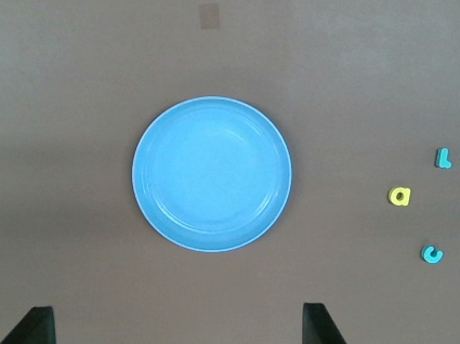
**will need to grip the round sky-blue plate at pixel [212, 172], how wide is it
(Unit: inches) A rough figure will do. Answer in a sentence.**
To fit around the round sky-blue plate at pixel [212, 172], the fingers should spread 8 in.

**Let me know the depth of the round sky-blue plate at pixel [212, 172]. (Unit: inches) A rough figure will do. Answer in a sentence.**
Relative to the camera, the round sky-blue plate at pixel [212, 172] sits at a depth of 21 in.

